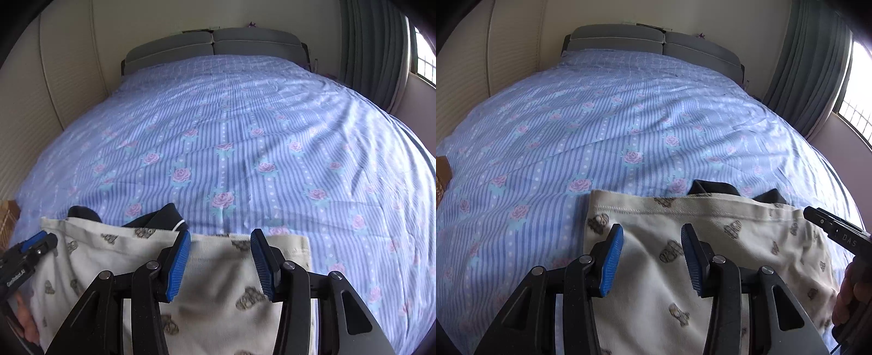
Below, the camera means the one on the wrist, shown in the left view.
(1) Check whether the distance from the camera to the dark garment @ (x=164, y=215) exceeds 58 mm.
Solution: Yes.
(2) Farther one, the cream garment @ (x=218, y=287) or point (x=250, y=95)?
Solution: Point (x=250, y=95).
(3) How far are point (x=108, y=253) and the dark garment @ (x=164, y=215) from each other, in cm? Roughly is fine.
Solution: ~7 cm.
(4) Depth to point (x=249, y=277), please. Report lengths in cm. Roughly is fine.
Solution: ~11 cm.
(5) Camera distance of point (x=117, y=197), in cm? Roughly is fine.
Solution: ~18 cm.
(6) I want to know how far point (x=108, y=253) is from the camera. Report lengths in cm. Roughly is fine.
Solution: ~12 cm.
